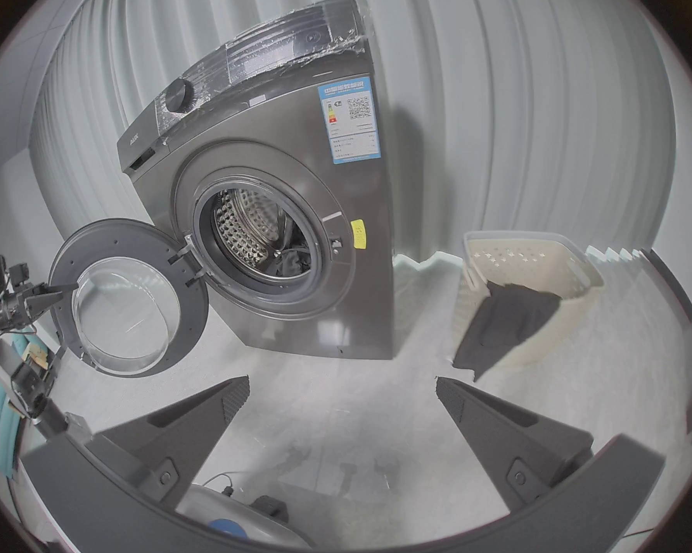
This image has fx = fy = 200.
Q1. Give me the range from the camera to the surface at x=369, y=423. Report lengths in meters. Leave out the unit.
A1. 0.507

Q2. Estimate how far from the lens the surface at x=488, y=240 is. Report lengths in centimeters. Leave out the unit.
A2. 52.9

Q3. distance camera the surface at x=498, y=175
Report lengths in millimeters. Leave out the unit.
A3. 686

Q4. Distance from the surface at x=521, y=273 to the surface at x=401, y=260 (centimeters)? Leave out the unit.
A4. 57.6

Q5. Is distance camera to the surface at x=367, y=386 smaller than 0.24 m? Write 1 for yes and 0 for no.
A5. 0

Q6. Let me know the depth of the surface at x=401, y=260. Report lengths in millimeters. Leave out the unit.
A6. 1043

